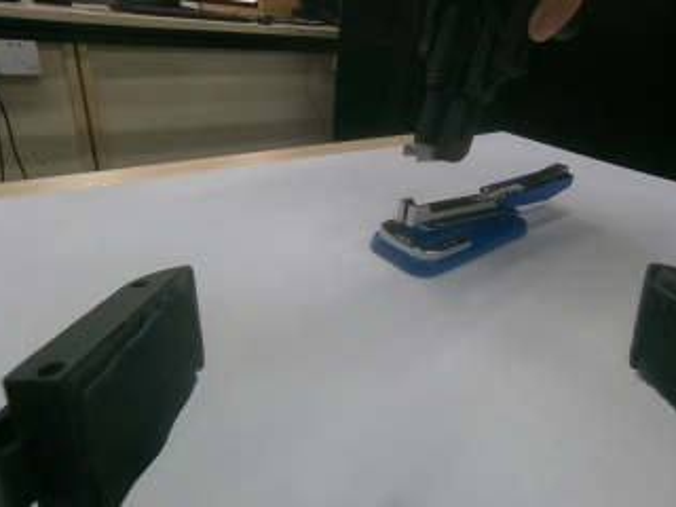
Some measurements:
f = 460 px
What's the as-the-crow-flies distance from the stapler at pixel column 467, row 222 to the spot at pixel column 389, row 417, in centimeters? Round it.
I get 18 centimeters.
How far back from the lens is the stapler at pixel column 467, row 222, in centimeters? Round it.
It's 33 centimeters away.
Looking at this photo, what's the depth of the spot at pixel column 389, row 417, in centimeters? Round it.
Looks like 19 centimeters.
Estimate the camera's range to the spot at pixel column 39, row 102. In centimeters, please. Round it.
Depth: 128 centimeters.
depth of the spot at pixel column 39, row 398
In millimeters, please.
Looks like 58 millimeters.
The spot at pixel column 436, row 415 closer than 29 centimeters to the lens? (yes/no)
Yes.
